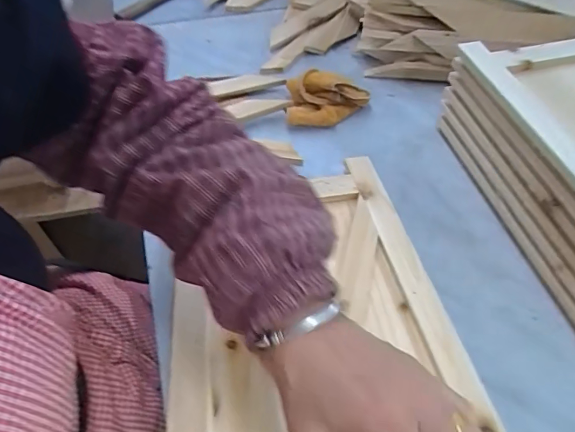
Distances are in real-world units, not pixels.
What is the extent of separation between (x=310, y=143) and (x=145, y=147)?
1.005 feet

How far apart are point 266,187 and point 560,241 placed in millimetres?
289

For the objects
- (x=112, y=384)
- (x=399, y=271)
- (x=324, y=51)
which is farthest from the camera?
(x=324, y=51)

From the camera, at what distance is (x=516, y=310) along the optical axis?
0.392 metres

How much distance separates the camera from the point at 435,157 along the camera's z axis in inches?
20.24

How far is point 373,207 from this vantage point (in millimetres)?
441

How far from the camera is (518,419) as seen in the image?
1.086ft

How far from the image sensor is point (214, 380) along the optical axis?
335mm

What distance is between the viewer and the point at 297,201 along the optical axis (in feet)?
0.888

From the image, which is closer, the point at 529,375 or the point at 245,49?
the point at 529,375

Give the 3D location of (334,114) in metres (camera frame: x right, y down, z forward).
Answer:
(0.059, -0.128, 0.542)

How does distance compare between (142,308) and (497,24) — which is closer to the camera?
(142,308)

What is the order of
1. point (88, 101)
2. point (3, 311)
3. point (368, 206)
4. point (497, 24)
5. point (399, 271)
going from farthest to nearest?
point (497, 24) → point (368, 206) → point (399, 271) → point (88, 101) → point (3, 311)

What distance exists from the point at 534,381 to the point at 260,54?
55.0cm

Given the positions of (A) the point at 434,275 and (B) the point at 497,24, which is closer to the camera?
(A) the point at 434,275

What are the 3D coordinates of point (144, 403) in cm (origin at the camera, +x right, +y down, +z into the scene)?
(-11.4, 15.0, 34.6)

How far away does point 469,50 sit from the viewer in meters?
0.464

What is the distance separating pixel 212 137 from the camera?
0.266 meters

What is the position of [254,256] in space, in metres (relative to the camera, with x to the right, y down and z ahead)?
(-0.017, 0.021, 0.225)

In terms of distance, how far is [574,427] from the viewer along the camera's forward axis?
1.078 feet

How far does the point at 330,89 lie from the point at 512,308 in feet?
1.056

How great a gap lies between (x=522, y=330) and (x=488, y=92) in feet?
0.762

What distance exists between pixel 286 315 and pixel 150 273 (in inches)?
9.00
